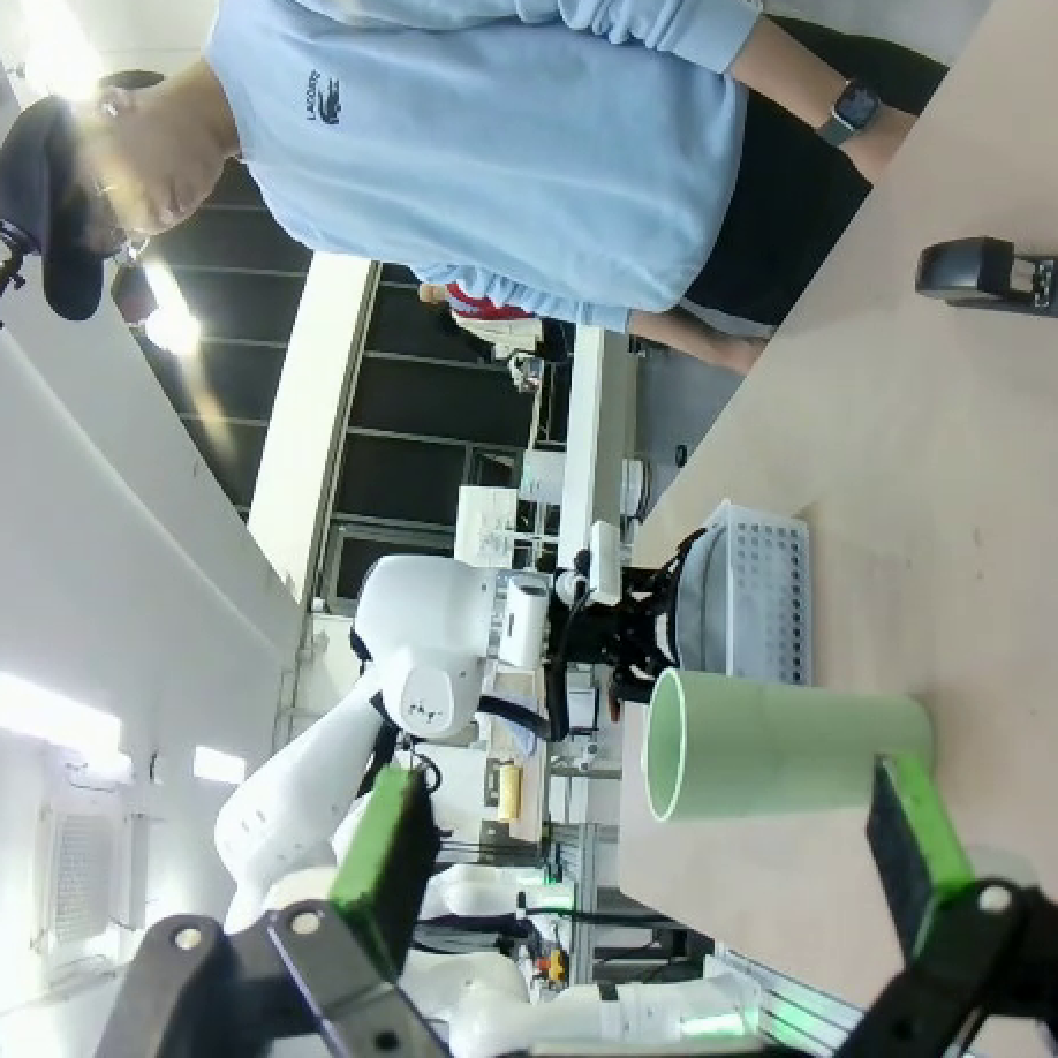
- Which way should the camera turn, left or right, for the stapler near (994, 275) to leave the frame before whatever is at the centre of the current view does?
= left
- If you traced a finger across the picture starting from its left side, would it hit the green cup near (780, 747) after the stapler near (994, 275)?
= no
